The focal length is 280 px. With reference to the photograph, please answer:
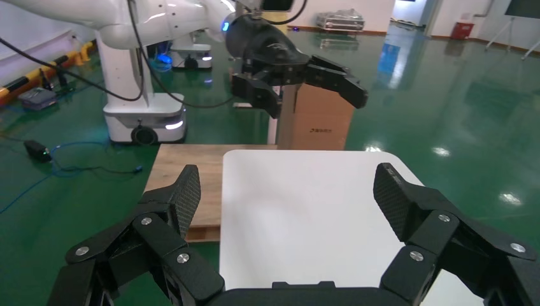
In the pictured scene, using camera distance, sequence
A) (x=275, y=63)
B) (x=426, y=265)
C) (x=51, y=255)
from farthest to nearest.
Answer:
(x=51, y=255) > (x=275, y=63) > (x=426, y=265)

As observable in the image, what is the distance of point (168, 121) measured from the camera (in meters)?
1.94

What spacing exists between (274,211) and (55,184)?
1.60 meters

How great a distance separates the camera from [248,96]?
256 millimetres

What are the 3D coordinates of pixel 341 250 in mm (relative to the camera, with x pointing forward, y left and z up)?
(585, -148, -200)

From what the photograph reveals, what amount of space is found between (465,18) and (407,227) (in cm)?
646.2

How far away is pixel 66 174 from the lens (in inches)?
66.93

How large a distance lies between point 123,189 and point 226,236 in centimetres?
127.0

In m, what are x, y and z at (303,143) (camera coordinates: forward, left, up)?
(1.413, -0.160, 0.066)

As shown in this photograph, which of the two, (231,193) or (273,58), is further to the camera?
(231,193)

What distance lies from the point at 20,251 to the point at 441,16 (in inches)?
247.50

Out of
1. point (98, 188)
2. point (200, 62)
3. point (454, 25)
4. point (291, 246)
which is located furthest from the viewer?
point (454, 25)

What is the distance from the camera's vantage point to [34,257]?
4.023 ft

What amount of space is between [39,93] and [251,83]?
10.021ft

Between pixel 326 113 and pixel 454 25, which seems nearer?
pixel 326 113

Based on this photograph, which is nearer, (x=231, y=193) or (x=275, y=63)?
(x=275, y=63)

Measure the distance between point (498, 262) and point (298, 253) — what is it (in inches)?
20.43

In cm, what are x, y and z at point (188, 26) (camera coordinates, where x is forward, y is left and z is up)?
(46.5, 14.1, 21.8)

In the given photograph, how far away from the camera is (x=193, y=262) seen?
0.08 meters

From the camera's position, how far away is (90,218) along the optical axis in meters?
1.42

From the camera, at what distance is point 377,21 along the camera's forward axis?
465.9 centimetres

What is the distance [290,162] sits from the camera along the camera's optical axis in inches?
33.55

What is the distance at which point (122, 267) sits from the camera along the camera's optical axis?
93 mm
